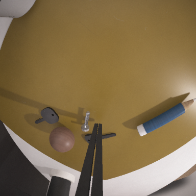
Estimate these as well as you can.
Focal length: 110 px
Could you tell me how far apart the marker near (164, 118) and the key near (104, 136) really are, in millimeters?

95 mm

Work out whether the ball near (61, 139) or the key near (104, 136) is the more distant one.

the key

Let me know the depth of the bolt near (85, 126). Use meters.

0.146 m

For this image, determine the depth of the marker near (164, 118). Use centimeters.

12.3 cm

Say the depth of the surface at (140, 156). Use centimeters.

19.3 cm

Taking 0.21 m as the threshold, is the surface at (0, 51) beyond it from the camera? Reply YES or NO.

NO

